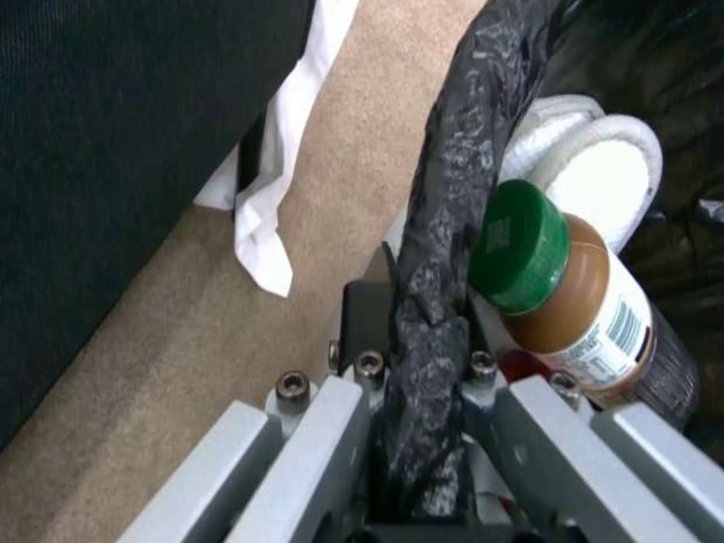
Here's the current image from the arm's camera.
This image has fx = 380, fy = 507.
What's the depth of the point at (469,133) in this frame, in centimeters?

10.0 centimeters

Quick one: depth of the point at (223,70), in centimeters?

21.3 centimeters

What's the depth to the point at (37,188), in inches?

5.2 inches

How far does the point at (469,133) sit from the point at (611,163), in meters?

0.115 meters

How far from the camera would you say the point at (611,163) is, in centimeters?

17.4 centimeters

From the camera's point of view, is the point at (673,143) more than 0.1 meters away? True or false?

True

